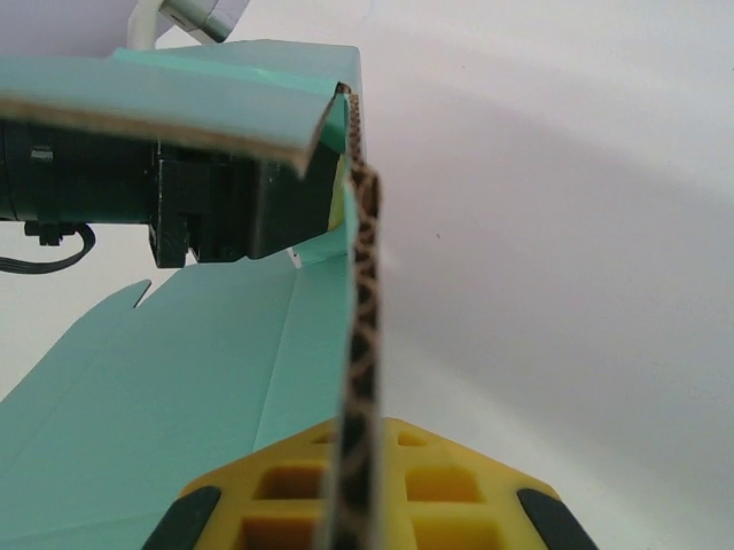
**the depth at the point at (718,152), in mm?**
approximately 289 millimeters

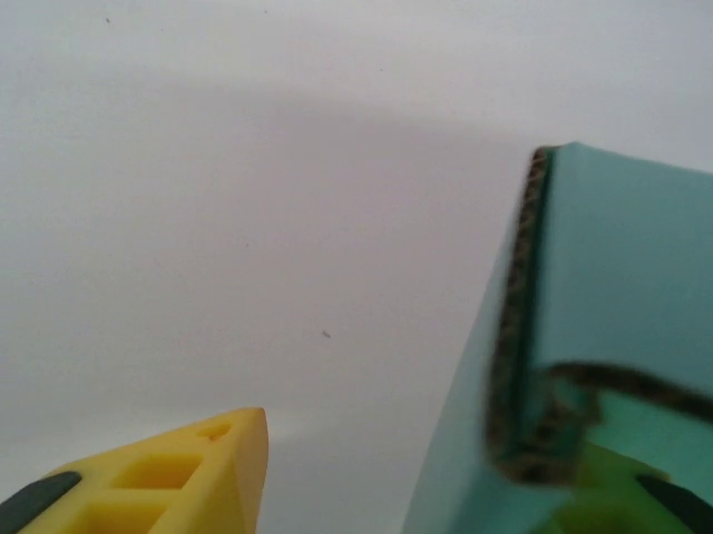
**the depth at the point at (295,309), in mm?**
approximately 187 millimeters

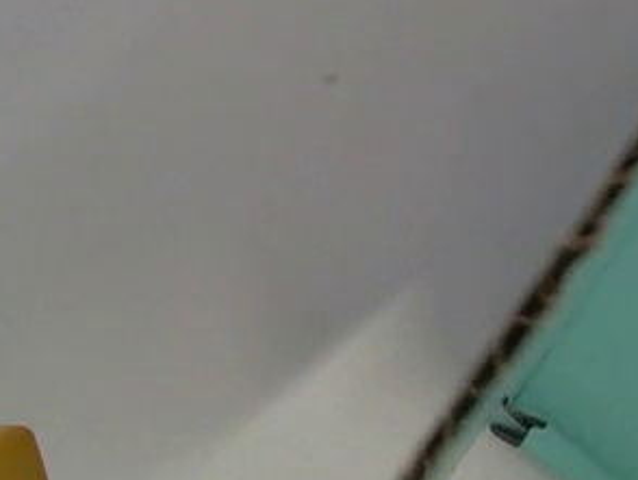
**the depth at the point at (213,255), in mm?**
approximately 221 millimeters

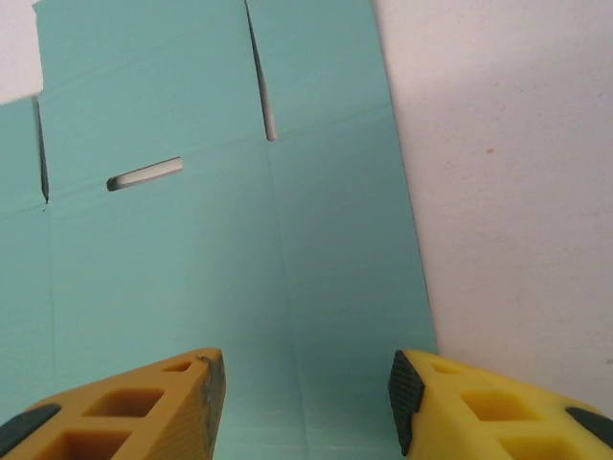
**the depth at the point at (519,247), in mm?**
approximately 85 millimeters

